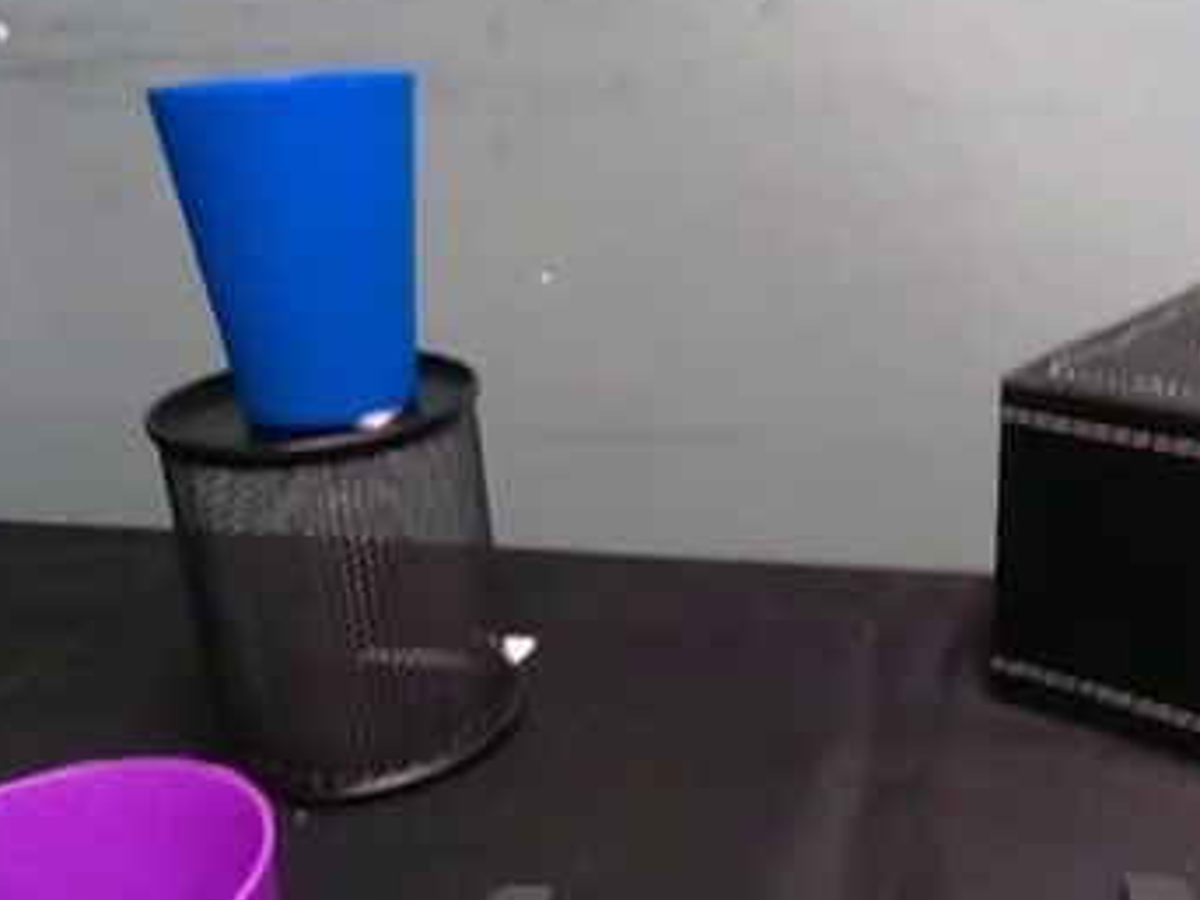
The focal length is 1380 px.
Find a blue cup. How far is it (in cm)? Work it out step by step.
Pixel: (292, 166)
Opposite edges: (198, 259), (415, 248)
Span in pixels = sqrt((415 - 198)**2 + (259 - 248)**2) = 217 px
Actual span ~ 5.1 cm
Distance = focal length * actual span / span in pixels = 1380 * 5.1 / 217 = 32.4 cm
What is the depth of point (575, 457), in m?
0.805
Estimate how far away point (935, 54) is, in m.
0.672
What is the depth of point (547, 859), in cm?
33.0
